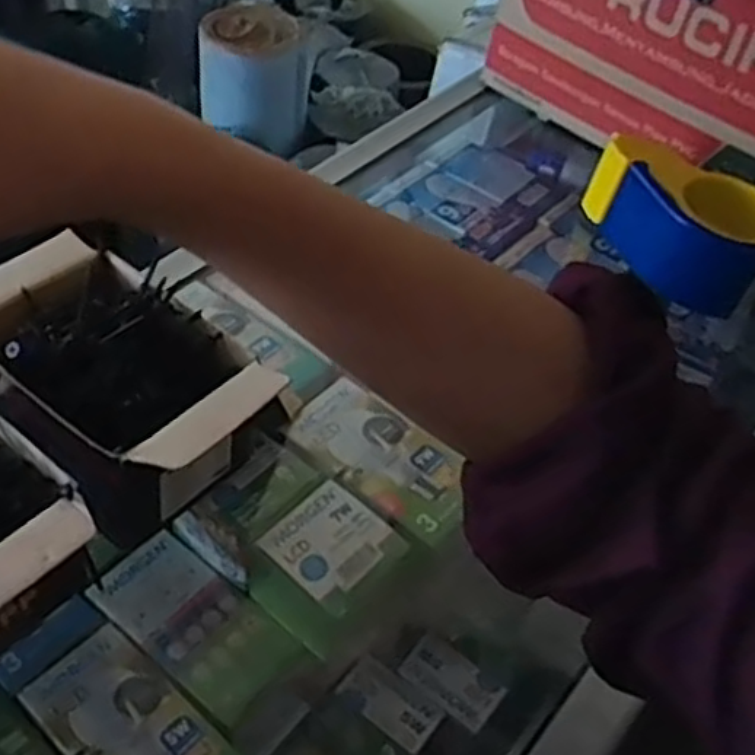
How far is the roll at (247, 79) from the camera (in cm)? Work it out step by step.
Edge pixels: (265, 0), (266, 151)
Physical size ≈ 17.0 cm
Apparent size = sqrt((266 - 265)^2 + (151 - 0)^2) = 151 px
Focal length ≈ 880 px
Distance = focal length * physical size / apparent size = 880 * 17.0 / 151 = 99.1 cm
